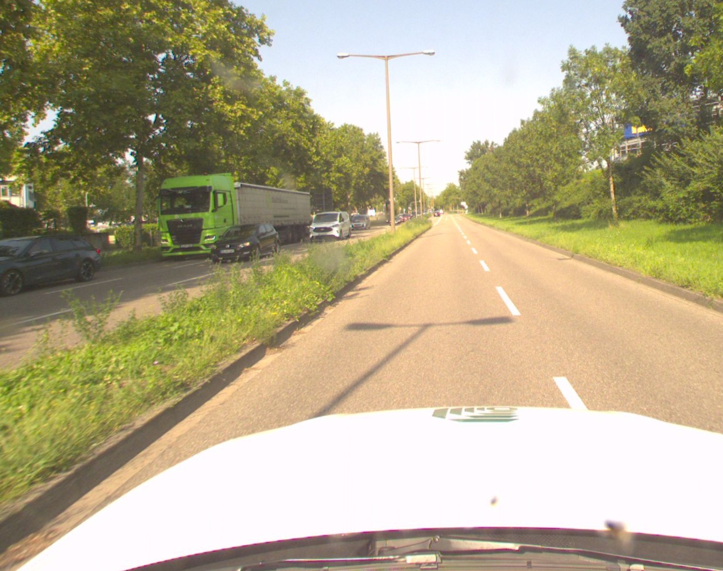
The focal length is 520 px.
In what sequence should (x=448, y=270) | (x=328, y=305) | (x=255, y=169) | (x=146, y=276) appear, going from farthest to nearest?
(x=255, y=169) > (x=146, y=276) > (x=448, y=270) > (x=328, y=305)

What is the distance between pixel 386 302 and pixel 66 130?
2131 cm

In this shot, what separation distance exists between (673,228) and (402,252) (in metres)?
10.9

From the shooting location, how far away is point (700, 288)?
7817mm

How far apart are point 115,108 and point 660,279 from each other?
20.1 meters

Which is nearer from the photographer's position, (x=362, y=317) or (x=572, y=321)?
(x=572, y=321)

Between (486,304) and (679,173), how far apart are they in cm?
2083

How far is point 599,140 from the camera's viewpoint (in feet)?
73.3

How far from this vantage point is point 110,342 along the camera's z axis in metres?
6.29

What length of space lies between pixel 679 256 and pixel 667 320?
6.70 metres

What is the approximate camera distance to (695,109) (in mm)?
24881

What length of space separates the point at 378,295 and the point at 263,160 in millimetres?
31145

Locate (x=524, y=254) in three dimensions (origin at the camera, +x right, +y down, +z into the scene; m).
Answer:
(5.91, -1.04, 18.19)

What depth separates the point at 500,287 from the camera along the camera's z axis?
1047 cm

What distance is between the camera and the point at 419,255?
64.2ft

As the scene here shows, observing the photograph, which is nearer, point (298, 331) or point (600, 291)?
point (298, 331)

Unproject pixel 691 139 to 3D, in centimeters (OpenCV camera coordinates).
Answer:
(1786, -759, 2478)

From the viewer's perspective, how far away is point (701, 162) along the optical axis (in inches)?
756

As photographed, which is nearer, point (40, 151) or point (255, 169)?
point (40, 151)

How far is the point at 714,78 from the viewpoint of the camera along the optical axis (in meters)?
10.1

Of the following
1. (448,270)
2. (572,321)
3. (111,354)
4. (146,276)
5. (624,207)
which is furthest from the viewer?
(624,207)

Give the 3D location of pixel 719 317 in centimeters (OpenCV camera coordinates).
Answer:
(502, 50, 665)

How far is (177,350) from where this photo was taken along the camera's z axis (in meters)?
5.72
